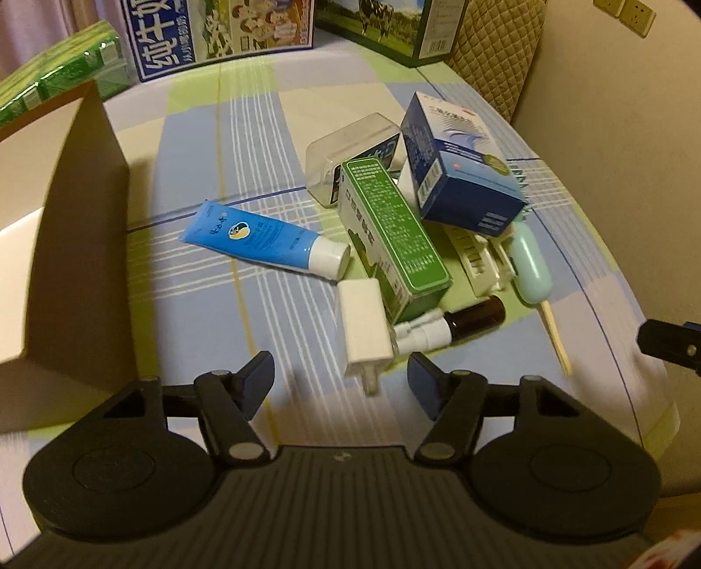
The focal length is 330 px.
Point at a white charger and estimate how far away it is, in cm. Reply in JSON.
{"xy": [361, 323], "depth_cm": 18.3}
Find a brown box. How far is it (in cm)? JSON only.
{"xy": [66, 348], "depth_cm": 10.9}
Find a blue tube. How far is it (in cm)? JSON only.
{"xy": [224, 230], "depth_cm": 25.0}
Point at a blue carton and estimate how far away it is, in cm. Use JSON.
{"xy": [465, 184], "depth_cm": 17.7}
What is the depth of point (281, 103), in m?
0.346
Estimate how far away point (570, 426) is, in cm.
5.7
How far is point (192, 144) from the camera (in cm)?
30.1
